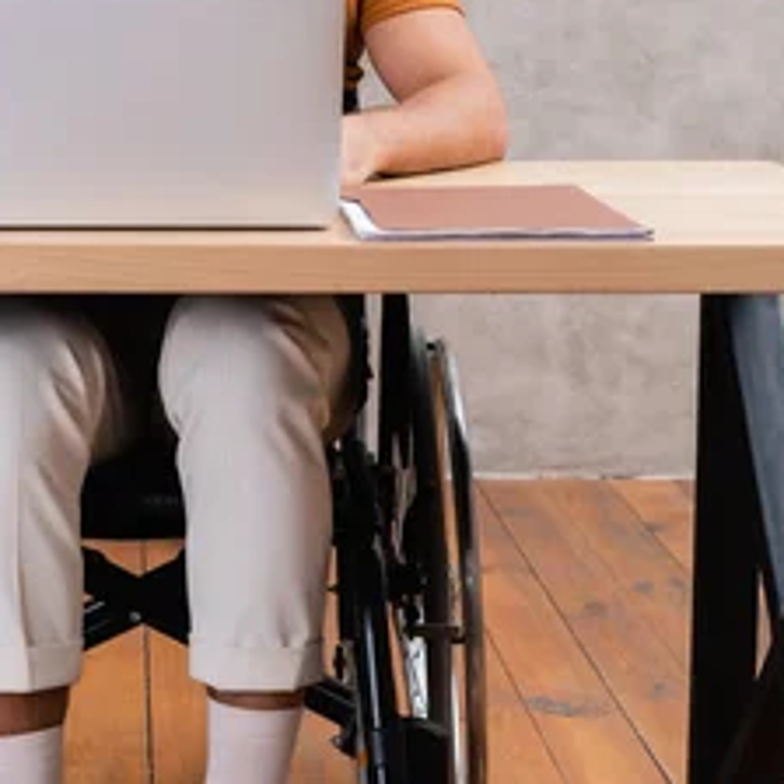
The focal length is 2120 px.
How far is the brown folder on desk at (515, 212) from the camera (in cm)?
147.3
